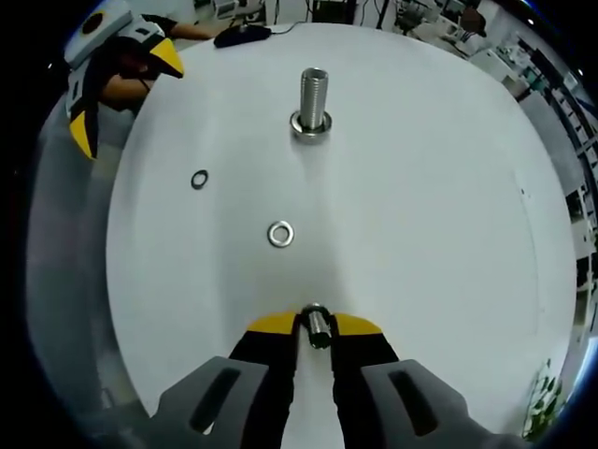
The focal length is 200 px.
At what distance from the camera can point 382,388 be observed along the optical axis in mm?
42

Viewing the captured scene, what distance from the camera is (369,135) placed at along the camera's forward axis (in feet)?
0.559

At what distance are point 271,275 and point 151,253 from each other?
0.370 ft

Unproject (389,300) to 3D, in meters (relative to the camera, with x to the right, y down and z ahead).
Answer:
(0.062, 0.054, 0.133)

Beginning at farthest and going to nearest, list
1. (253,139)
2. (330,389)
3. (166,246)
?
(253,139) > (166,246) > (330,389)

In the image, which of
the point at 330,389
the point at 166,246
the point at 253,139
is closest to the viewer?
the point at 330,389

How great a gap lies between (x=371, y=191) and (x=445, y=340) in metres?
0.151

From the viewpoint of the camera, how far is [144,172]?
0.511 feet

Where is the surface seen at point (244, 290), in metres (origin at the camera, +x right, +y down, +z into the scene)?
(-0.044, 0.044, 0.132)

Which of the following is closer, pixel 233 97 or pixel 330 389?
pixel 330 389

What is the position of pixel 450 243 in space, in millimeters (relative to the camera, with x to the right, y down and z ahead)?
(132, 14, 145)

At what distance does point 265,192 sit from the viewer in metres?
0.152

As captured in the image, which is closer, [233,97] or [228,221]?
[228,221]

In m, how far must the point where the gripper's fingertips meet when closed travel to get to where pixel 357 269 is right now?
0.048

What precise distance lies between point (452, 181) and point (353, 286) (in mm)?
152

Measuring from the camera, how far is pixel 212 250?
139mm

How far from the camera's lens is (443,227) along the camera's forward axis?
0.149 meters

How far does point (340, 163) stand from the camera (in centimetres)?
16.0

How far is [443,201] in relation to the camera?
0.156 meters

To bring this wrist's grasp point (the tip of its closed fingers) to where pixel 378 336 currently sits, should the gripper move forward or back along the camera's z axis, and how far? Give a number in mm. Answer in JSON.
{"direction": "back", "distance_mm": 50}

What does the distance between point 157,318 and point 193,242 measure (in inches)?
3.09

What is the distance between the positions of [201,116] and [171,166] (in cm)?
6.9

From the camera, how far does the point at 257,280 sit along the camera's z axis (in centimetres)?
13.5

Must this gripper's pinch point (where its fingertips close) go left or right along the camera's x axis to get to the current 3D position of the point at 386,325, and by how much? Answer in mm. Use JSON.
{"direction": "right", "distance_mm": 56}

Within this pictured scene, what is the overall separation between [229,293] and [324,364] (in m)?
0.087

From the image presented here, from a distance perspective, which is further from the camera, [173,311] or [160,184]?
[160,184]

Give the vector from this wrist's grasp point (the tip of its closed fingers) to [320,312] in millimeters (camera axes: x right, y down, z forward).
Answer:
(6, -3, 4)
